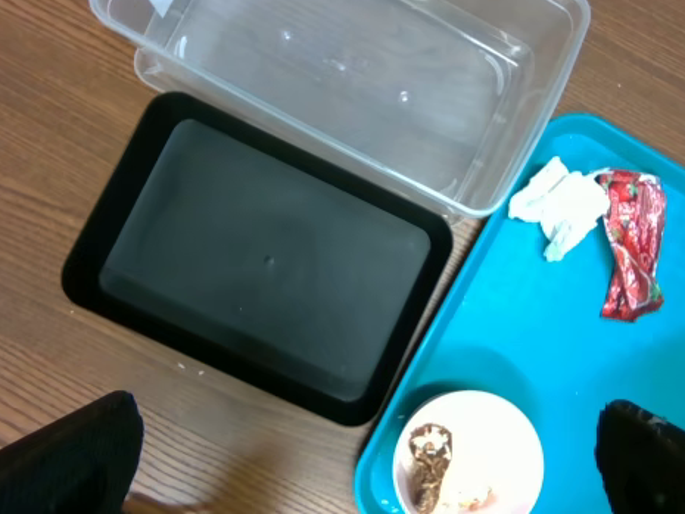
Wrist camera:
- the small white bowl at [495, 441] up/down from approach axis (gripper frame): Down 24.7 centimeters
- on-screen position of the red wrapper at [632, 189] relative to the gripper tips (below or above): Above
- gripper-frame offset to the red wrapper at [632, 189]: Right 23.1 centimeters, down 6.4 centimeters, forward 33.2 centimeters
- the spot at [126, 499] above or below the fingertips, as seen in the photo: Below
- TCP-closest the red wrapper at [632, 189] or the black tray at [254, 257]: The black tray
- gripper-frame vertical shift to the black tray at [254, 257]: Down 11.4 centimeters
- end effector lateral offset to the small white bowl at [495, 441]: Right 10.5 centimeters
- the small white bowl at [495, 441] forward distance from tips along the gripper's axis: 21.8 centimeters
